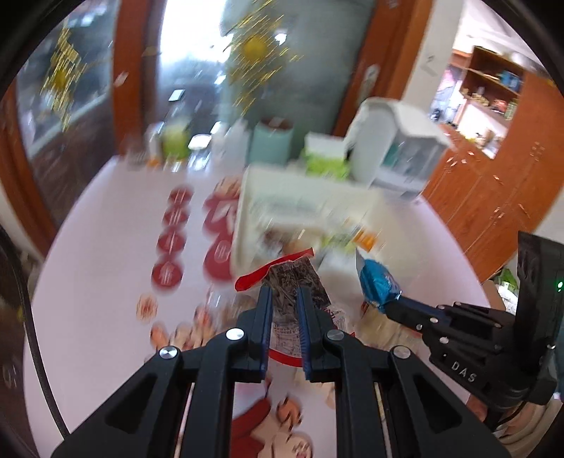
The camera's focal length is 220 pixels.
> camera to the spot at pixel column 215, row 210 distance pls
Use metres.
0.434 metres
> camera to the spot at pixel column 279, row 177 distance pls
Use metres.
0.437 metres
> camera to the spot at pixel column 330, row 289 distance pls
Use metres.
0.319 metres
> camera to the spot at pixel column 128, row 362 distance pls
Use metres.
0.206 metres
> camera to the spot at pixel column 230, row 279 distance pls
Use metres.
0.337 metres
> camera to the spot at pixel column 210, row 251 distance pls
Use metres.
0.365 metres
